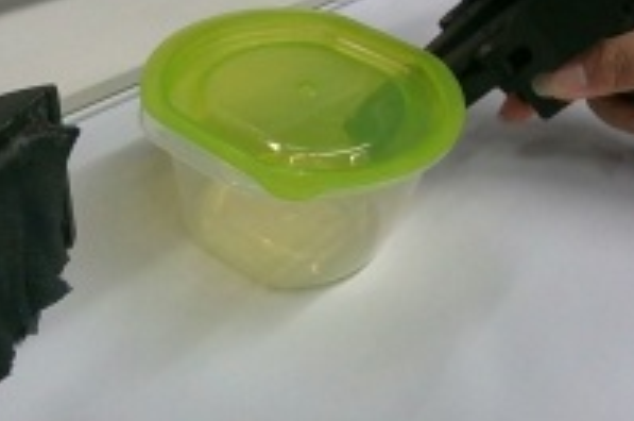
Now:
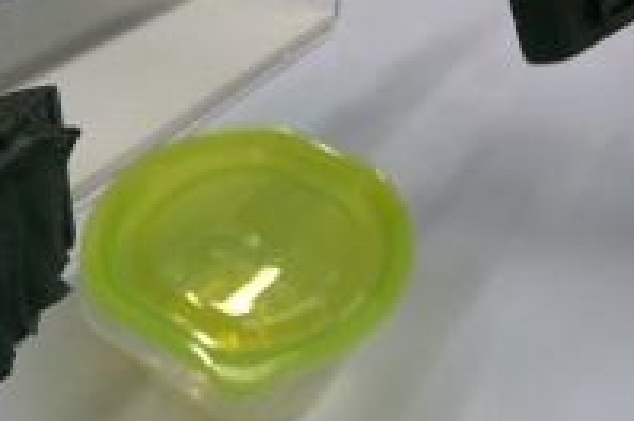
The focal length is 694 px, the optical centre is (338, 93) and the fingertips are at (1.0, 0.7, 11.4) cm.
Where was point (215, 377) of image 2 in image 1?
[266, 187]
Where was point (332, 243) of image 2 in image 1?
[385, 107]
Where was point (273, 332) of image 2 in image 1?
[325, 162]
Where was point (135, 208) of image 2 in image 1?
[197, 59]
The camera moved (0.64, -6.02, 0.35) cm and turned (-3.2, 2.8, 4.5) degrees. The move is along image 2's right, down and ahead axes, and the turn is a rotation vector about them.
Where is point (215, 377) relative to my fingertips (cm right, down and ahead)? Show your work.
Same point in image 1: (266, 187)
Lens distortion: small
Without the rotation = (266, 187) rotated by (3.2, -2.8, -4.5) degrees = (238, 155)
Parallax in y = 155 − 377 = -222 px
Pixels from centre = 155 − 93 = 62 px
Depth = (focal length × move down − pixels from centre × move ahead) ÷ parallax = (694 × (-6.02) − 62 × 0.35) ÷ (-222) = (-4177.88 − 21.7) ÷ (-222) = -4199.58 ÷ (-222) = 18.9 cm
Right of the camera = (x − centre x) × depth ÷ focal length = (215 − 338) × 18.9 ÷ 694 = -3.3 cm
Down from the camera = (y − centre y) × depth ÷ focal length = (377 − 93) × 18.9 ÷ 694 = 7.7 cm
From the fingertips = (right, down, depth) − fingertips = (-3.3, 7.7, 18.9) − (1.0, 0.7, 11.4) = (-4.3, 7.0, 7.5) cm
Is that point where the fingertips would close? no
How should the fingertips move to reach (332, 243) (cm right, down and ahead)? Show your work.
Same point in image 1: (385, 107)
Lens distortion: small
Without the rotation = (385, 107) rotated by (3.2, -2.8, -4.5) degrees = (350, 66)
Parallax in y = 66 − 243 = -177 px
Pixels from centre = 66 − 93 = -27 px
Depth = (focal length × move down − pixels from centre × move ahead) ÷ parallax = (694 × (-6.02) − (-27) × 0.35) ÷ (-177) = (-4177.88 − (-9.45)) ÷ (-177) = -4168.43 ÷ (-177) = 23.6 cm
Right of the camera = (x − centre x) × depth ÷ focal length = (332 − 338) × 23.6 ÷ 694 = -0.2 cm
Down from the camera = (y − centre y) × depth ÷ focal length = (243 − 93) × 23.6 ÷ 694 = 5.1 cm
From the fingertips = (right, down, depth) − fingertips = (-0.2, 5.1, 23.6) − (1.0, 0.7, 11.4) = (-1.2, 4.4, 12.2) cm
Is that point where the fingertips would close? no
